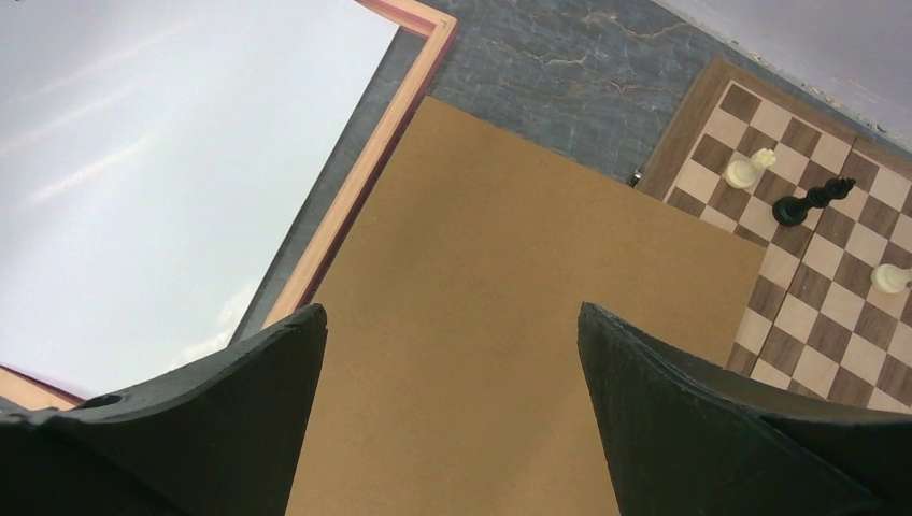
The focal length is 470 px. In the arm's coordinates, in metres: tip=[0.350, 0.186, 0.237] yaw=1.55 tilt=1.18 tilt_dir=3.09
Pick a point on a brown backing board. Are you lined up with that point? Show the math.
Brown backing board: pixel (498, 237)
Spot straight below the gripper: (434, 361)
Gap right in the picture ≈ 0.049 m
Gap up in the picture ≈ 0.096 m
Picture right, in the arm's axes = (cos(yaw), sin(yaw)) = (cos(1.55), sin(1.55)) = (0.021, 1.000)
Picture up, in the arm's axes = (-sin(yaw), cos(yaw)) = (-1.000, 0.021)
Move = gap right × picture right + gap up × picture up = 0.049 × (0.021, 1.000) + 0.096 × (-1.000, 0.021) = (-0.095, 0.051) m
Goal = tip + move = (0.350, 0.186) + (-0.095, 0.051) = (0.255, 0.237) m
Length of the move = √((-0.095)² + 0.051²) = 0.108 m
Lined up (within 0.02 m)? 0.108 ≥ 0.02, so no
